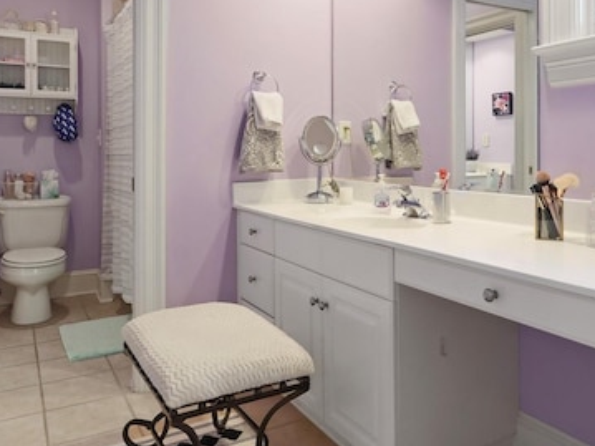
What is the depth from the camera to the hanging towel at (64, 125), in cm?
383.4
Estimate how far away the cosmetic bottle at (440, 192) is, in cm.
197.0
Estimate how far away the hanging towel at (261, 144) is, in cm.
259.0
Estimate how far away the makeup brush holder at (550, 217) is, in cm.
156.8
